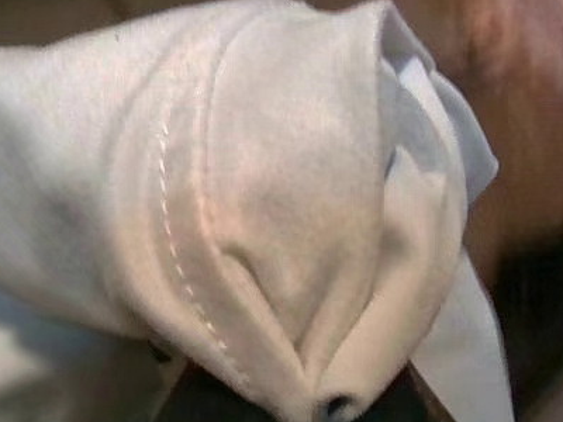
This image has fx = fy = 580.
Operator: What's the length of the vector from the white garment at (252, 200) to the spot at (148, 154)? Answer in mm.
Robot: 13 mm
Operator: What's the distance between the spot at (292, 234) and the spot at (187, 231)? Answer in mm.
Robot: 12 mm
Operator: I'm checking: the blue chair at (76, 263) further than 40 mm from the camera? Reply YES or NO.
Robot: can't see any blue chair
